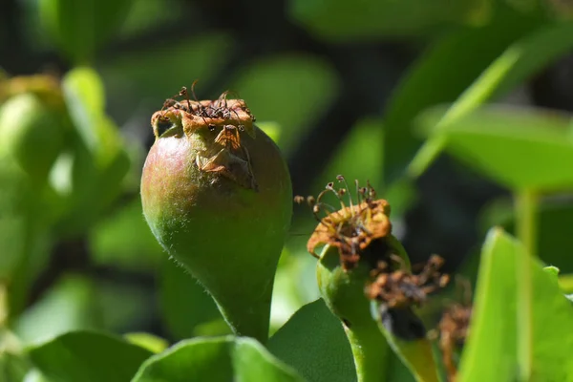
What depth would a depth sensor at the camera report for the unripe pear at (220, 203)? Use centimetres. Roughly is fine.
Answer:
15 cm.
I'm trying to figure out if the point at (324, 322) or the point at (540, 155) is closer to the camera. Which?
Answer:
The point at (540, 155).
i need the depth for the point at (231, 137)
Use centimetres. Roughly is fine.
Answer:
15 cm.
What is the distance between the point at (324, 322) and the unripe pear at (220, 203), measured point to point? Use centimetres. Roughly is fine.
Answer:
2 cm.
